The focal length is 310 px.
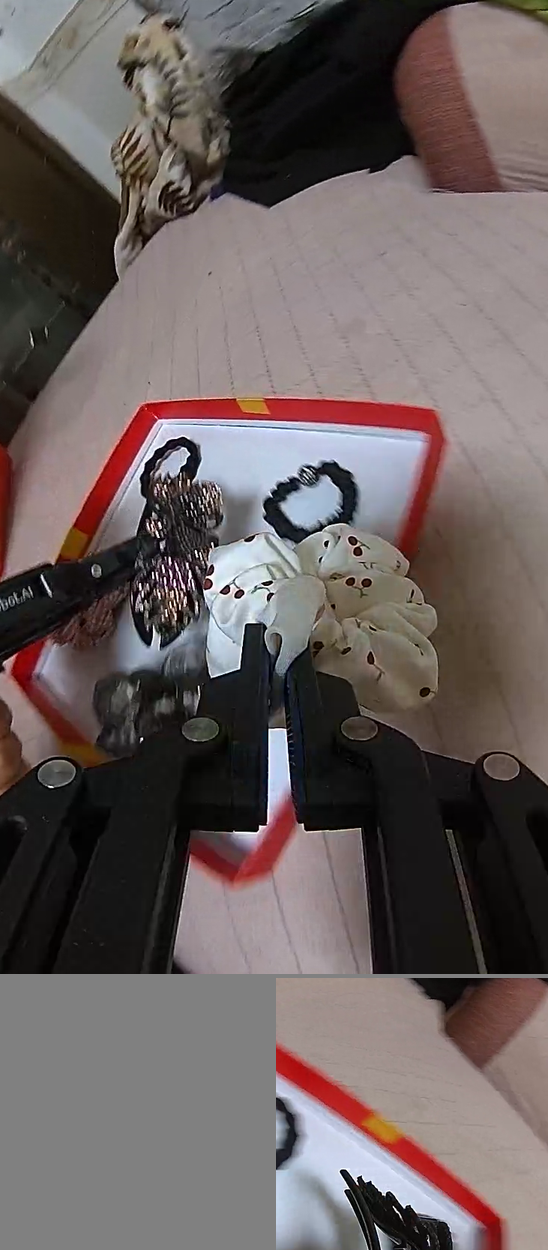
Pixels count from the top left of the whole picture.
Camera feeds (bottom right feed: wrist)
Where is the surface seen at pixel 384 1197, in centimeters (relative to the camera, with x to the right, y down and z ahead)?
(-1.3, 4.0, 14.6)

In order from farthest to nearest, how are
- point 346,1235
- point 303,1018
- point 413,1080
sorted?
point 413,1080 → point 303,1018 → point 346,1235

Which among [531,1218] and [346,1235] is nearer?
[346,1235]

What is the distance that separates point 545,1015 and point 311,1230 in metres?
0.531

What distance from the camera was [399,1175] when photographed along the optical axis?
0.226 meters

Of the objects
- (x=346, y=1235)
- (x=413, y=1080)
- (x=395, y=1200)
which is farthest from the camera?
(x=413, y=1080)

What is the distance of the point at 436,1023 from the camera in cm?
51.7

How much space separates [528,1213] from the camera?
1.150 feet

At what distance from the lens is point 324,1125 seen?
20.7cm

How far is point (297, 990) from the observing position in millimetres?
310

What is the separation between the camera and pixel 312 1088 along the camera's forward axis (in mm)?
206

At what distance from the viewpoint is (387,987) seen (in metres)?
0.449

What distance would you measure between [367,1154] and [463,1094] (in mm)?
226

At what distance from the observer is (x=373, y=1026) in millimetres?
359

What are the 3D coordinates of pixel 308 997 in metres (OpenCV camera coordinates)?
(-0.106, -0.133, 0.312)

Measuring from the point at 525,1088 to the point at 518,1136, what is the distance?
125 mm

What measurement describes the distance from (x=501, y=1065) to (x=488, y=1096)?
0.322ft

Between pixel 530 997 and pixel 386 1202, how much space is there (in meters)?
0.510

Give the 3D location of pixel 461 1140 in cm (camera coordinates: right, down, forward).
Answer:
(5.4, 2.8, 33.6)

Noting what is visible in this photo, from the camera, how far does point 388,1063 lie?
13.02 inches

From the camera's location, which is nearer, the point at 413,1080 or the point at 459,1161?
the point at 459,1161

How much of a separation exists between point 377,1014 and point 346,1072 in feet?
0.464

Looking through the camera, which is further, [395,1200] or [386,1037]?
[386,1037]
